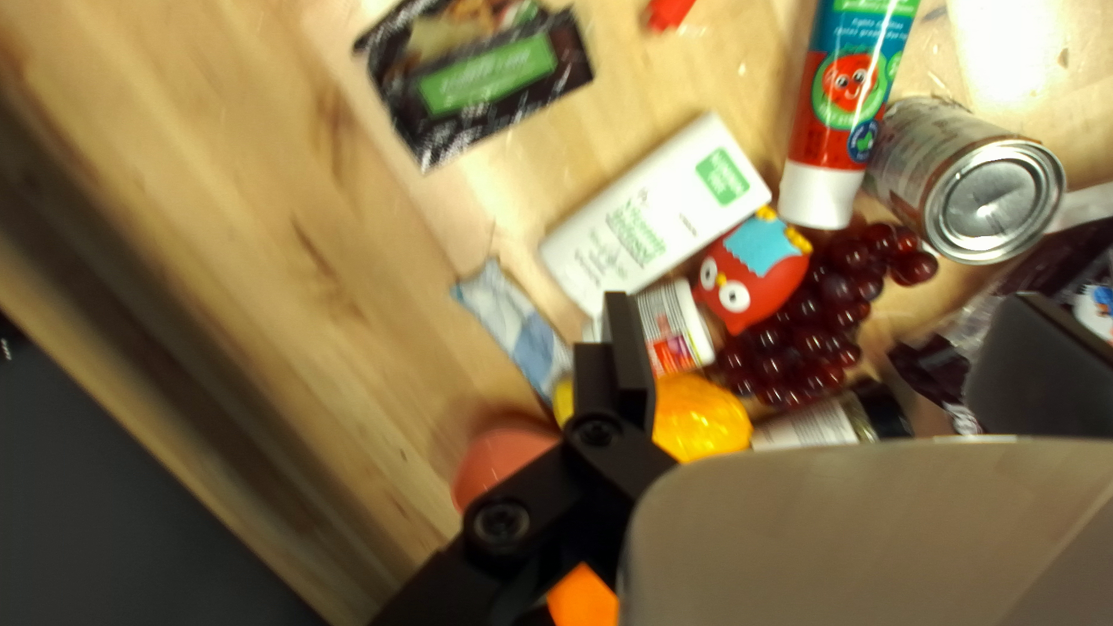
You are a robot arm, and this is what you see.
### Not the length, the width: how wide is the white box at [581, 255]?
Somewhere near 0.056 meters.

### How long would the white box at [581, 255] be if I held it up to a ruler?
Roughly 0.115 meters at its longest.

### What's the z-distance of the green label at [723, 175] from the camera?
Around 0.301 meters.

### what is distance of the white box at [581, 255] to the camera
0.331 meters from the camera.

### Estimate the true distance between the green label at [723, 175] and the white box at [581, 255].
Somewhere around 0.083 meters.

